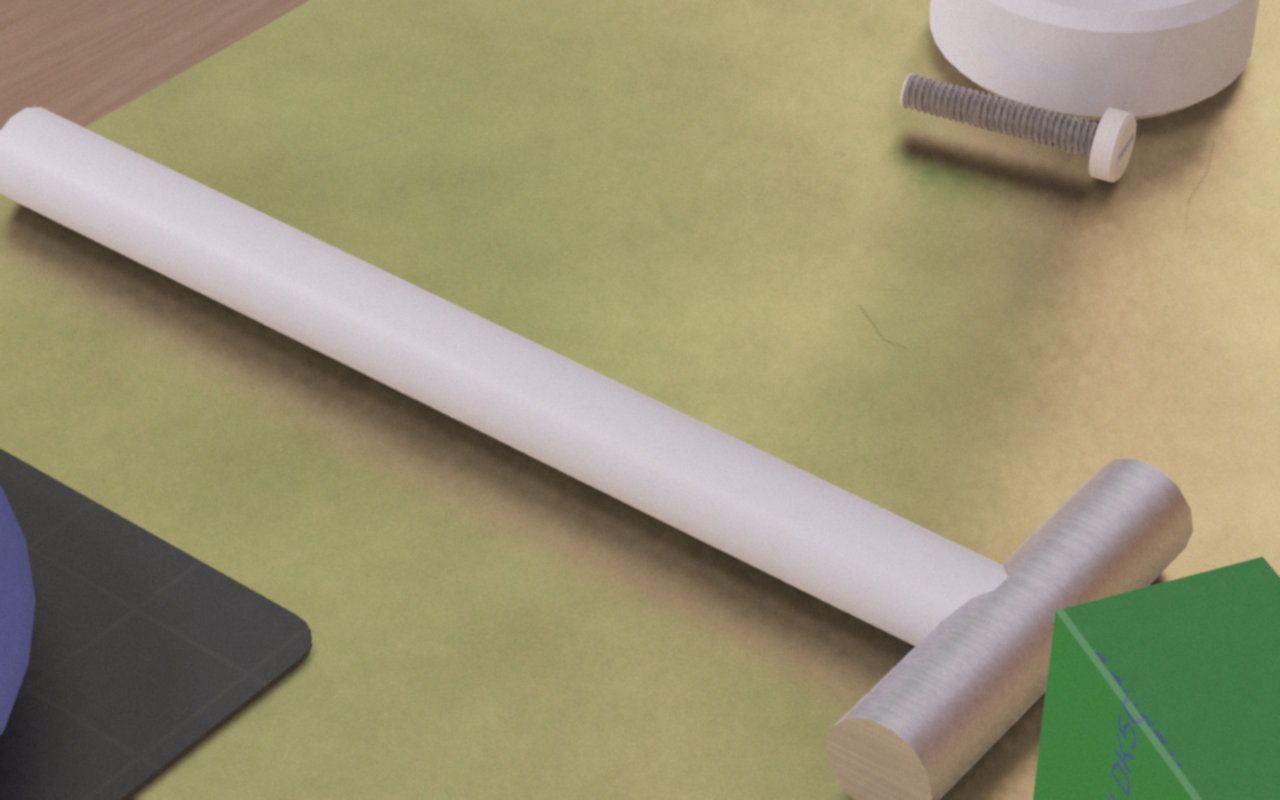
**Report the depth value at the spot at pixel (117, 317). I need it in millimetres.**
roughly 931 mm

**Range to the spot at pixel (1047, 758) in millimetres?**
roughly 602 mm

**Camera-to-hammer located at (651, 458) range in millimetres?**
roughly 857 mm

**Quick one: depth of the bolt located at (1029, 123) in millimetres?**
roughly 987 mm

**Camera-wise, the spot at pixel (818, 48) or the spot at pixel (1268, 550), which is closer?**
the spot at pixel (1268, 550)

